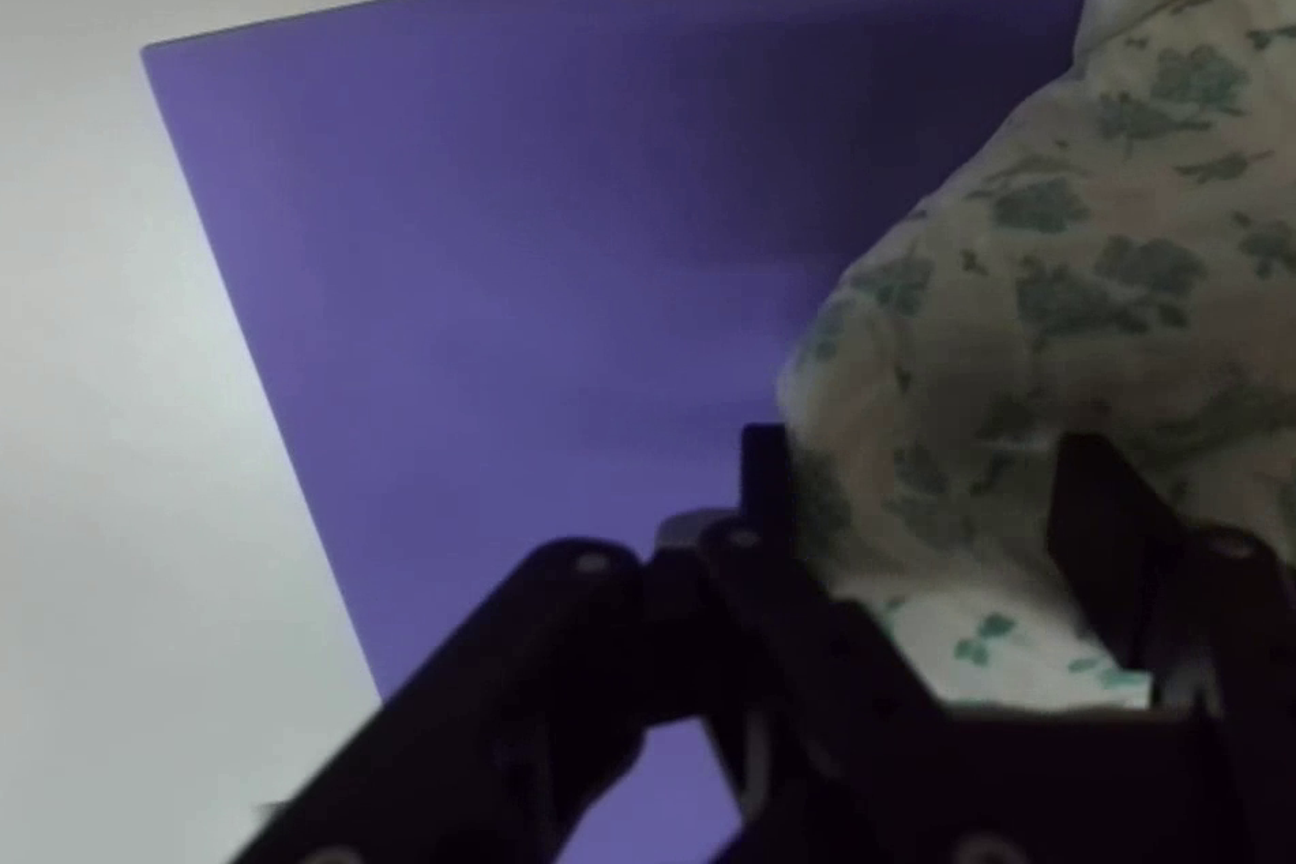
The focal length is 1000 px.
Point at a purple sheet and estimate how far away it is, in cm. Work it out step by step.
Position in the image: (551, 173)
Edges: (261, 373), (1035, 88)
Span in pixels = √((1035 − 261)² + (373 − 88)²) = 825 px
Real span ≈ 17.8 cm
Depth = focal length × real span ÷ span in pixels = 1000 × 17.8 ÷ 825 = 21.6 cm
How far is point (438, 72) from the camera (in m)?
0.201
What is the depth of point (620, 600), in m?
0.113
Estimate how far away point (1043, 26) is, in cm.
20.2
